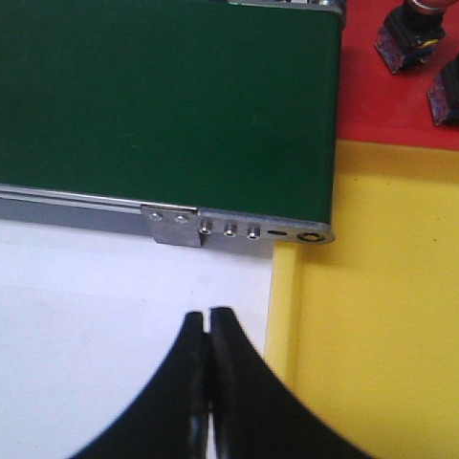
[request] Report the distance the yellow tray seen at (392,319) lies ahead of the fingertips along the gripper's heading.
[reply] The approach-axis offset between the TCP and the yellow tray is 171 mm.
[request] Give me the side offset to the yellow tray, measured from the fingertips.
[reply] The left/right displacement of the yellow tray relative to the tool tip is 119 mm to the right.
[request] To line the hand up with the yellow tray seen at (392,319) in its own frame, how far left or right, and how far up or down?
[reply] The alignment correction needed for the yellow tray seen at (392,319) in the gripper's frame is 119 mm to the right and 100 mm down.
